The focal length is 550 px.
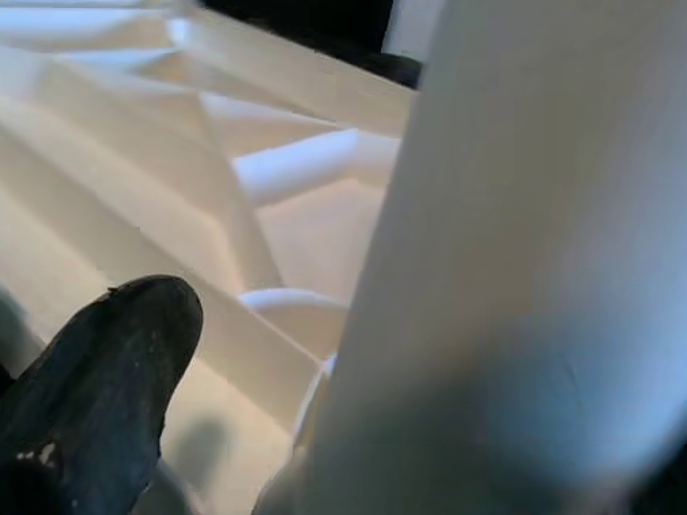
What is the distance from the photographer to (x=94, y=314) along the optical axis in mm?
73

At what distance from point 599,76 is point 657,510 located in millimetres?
53

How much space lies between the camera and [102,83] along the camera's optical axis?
0.277 meters

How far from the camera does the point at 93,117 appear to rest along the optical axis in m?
0.249

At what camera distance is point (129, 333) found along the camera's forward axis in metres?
0.072

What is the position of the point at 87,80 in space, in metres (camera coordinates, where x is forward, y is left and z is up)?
(0.276, 0.134, 0.093)

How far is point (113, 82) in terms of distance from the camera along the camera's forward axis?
27.9cm

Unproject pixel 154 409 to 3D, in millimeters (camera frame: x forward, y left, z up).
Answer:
(77, 27, -22)

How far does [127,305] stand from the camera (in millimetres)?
77

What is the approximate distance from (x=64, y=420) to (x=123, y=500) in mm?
16

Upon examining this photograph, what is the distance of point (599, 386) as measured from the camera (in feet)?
0.176

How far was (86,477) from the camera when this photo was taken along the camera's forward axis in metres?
0.061

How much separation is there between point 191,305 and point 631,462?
0.068m

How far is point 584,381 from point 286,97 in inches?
12.36

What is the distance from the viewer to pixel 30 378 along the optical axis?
0.206 ft

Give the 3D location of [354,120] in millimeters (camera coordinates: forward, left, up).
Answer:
(320, -6, 81)
